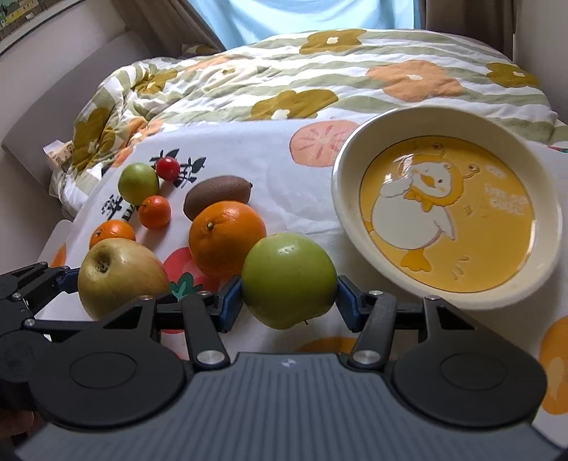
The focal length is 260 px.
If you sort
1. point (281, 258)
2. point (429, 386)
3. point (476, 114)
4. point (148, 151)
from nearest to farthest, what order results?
1. point (429, 386)
2. point (281, 258)
3. point (476, 114)
4. point (148, 151)

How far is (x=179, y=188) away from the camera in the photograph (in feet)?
0.976

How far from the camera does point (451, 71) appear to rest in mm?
617

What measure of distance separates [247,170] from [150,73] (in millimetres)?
1314

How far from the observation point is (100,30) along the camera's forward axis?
0.989 meters

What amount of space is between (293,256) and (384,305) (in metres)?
0.049

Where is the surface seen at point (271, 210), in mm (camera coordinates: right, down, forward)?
(-15, -8, 239)

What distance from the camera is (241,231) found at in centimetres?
18.0

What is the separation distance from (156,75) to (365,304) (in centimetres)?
148.4

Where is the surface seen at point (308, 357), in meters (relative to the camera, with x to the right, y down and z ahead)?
(0.005, 0.034, 0.058)

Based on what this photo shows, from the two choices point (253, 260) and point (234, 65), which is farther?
point (234, 65)

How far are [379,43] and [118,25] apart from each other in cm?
159.1

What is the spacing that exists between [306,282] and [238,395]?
7.4 centimetres

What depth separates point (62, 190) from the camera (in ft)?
2.656

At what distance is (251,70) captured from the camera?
914 mm

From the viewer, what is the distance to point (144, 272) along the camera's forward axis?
149 mm

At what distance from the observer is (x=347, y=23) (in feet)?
3.742

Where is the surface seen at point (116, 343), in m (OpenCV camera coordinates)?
(-0.046, 0.033, 0.054)

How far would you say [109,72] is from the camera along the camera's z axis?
1.067 m

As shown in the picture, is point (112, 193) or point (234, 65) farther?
point (234, 65)

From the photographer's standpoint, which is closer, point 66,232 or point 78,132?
point 66,232

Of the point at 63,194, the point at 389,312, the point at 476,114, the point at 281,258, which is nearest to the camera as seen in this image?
the point at 389,312

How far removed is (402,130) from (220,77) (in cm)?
93.7
